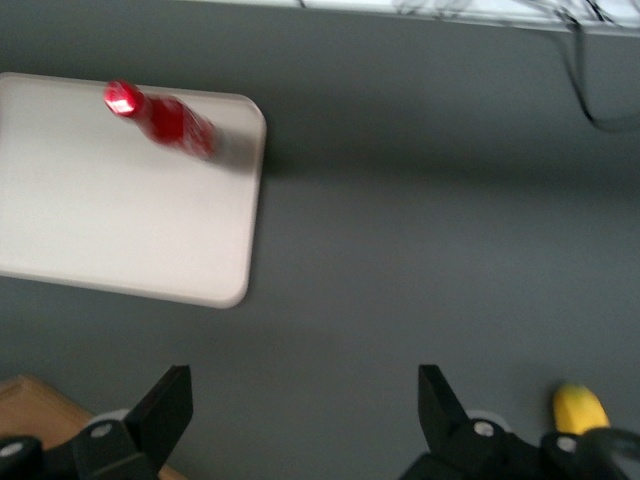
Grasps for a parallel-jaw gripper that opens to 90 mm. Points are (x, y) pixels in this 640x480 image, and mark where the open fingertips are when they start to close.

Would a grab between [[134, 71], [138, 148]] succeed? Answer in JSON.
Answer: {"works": true}

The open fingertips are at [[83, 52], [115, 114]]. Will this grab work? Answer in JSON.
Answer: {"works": false, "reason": "finger_hits_object"}

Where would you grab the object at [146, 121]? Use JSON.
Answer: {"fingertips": [[134, 139], [163, 92]]}

